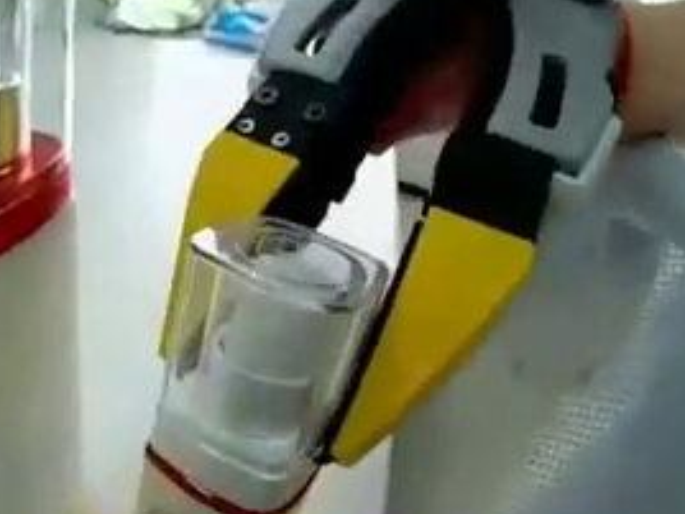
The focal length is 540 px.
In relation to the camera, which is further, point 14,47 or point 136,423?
point 136,423

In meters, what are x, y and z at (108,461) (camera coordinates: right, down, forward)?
(-0.084, 0.076, 0.176)

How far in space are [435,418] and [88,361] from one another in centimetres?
15.8

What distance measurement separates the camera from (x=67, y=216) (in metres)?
0.10

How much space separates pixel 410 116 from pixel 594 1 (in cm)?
6.9

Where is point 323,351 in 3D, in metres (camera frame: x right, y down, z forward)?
(-0.003, 0.014, 0.078)

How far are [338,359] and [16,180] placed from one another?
6.4 centimetres

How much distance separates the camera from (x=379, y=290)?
8.5 cm

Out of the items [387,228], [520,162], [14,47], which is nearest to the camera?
[14,47]

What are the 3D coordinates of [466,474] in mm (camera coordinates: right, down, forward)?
(56, 87, 210)

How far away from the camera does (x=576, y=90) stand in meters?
0.11

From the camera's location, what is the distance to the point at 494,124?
0.10 m

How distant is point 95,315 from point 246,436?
0.19 metres

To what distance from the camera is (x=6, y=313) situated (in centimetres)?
8.7

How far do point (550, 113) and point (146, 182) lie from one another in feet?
1.06

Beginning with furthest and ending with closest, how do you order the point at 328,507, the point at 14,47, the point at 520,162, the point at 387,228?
the point at 387,228 > the point at 328,507 > the point at 520,162 > the point at 14,47

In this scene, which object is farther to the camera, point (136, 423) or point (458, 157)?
point (136, 423)

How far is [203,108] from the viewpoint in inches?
21.72

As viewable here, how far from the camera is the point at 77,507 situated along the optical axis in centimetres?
15.3

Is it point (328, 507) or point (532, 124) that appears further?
point (328, 507)

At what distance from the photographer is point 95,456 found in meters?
0.18

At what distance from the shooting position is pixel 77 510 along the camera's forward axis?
153 millimetres

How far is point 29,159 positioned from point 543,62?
0.11 metres
